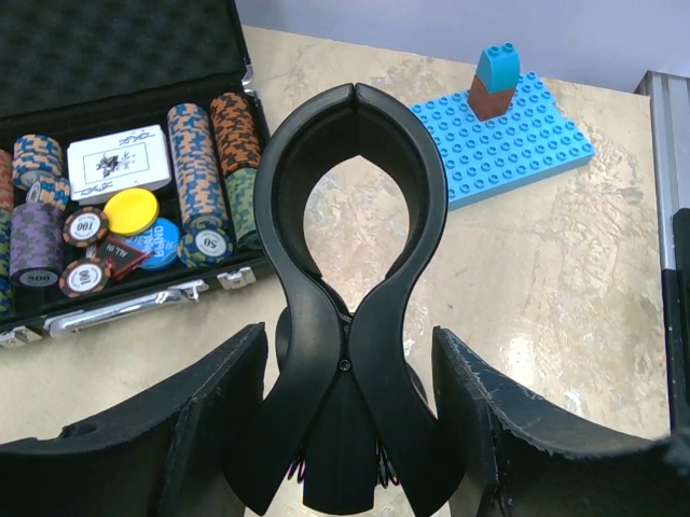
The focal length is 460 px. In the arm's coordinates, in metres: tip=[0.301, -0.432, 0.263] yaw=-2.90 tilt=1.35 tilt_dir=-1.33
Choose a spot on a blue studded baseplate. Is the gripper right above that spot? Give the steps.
Blue studded baseplate: pixel (524, 147)
Where the gripper would land: (348, 338)
Gap right in the picture: about 0.166 m
Gap up in the picture: about 0.287 m
Picture right, in the arm's axes = (cos(yaw), sin(yaw)) = (cos(-2.90), sin(-2.90)) = (-0.971, -0.239)
Picture up, in the arm's axes = (-sin(yaw), cos(yaw)) = (0.239, -0.971)
Move = gap right * picture right + gap up * picture up = 0.166 * (-0.971, -0.239) + 0.287 * (0.239, -0.971) = (-0.093, -0.318) m
Goal = tip + move = (0.301, -0.432) + (-0.093, -0.318) = (0.208, -0.750) m
Distance to move = sqrt((-0.093)^2 + (-0.318)^2) = 0.331 m
Lined up (within 0.02 m)? 0.331 >= 0.02, so no
